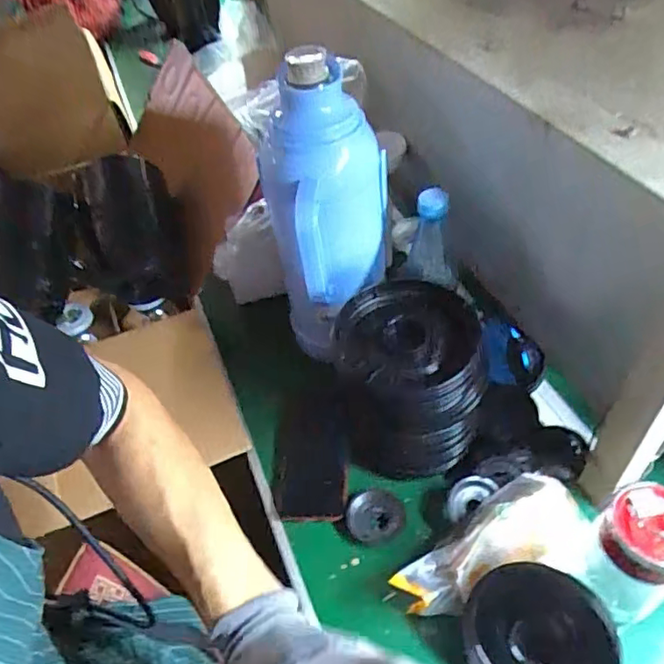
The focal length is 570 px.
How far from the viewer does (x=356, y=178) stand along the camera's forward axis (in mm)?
607

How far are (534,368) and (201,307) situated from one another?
460 mm

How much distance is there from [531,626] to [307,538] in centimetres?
23.2

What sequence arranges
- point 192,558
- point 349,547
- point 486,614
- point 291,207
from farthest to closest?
point 291,207
point 349,547
point 486,614
point 192,558

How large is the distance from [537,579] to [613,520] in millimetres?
88

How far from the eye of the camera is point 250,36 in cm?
104.6

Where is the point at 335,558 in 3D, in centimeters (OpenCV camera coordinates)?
(0.4, 23.5, 59.1)

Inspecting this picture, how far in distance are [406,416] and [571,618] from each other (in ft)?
0.705

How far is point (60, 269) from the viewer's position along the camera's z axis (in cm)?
79.7

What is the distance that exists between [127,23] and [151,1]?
0.247 metres

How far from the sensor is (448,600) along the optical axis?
0.514 meters

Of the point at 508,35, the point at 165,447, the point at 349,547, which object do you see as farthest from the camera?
the point at 508,35

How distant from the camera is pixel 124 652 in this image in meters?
0.477

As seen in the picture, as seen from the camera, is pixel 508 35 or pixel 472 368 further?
pixel 508 35

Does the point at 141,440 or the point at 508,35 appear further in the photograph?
the point at 508,35

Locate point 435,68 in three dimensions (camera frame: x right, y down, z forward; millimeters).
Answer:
(119, -303, 655)

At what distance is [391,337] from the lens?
593 mm

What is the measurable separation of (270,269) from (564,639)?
54.8cm

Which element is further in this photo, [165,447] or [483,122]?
[483,122]

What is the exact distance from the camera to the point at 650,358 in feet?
1.540

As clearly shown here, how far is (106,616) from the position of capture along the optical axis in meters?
0.517

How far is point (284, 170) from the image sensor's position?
0.609 meters

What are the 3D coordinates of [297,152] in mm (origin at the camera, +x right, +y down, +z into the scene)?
(-35, -181, 577)
